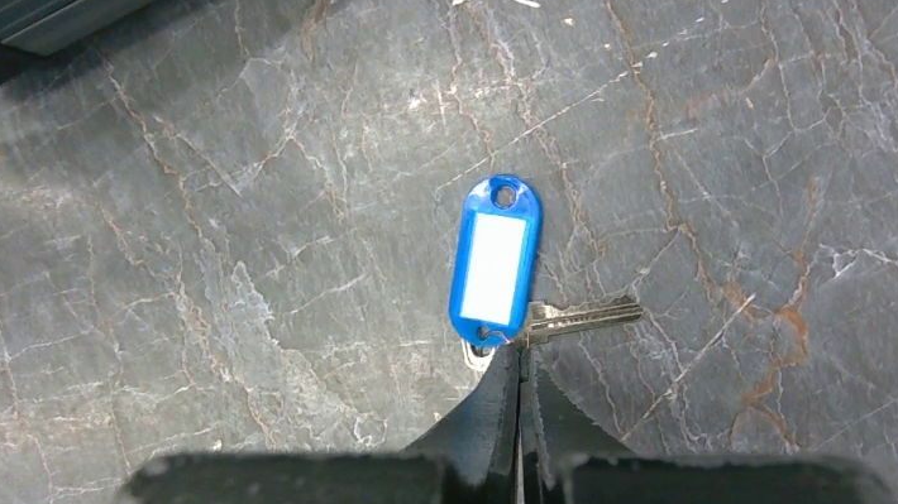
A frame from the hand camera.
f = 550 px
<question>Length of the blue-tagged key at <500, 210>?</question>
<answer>Probably 0.049 m.</answer>
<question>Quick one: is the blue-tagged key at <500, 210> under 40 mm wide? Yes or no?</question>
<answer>yes</answer>
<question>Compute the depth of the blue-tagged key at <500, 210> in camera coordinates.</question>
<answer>It's about 0.153 m away.</answer>
